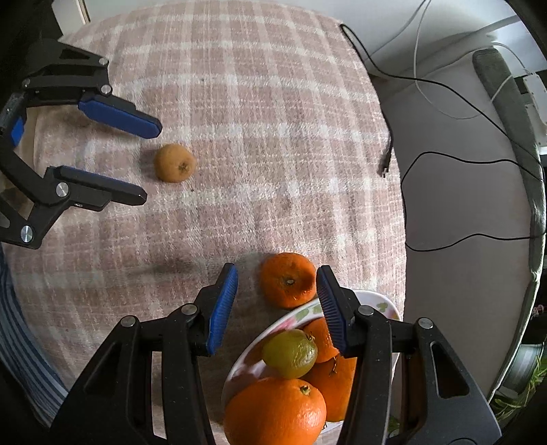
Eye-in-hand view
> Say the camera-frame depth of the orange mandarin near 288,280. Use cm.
12.5 cm
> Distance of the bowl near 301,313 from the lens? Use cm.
12.7 cm
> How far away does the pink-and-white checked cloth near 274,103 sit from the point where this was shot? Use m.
0.159 m
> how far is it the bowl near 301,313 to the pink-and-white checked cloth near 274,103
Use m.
0.163 m
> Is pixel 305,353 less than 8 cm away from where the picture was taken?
no
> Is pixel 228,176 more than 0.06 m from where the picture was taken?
yes
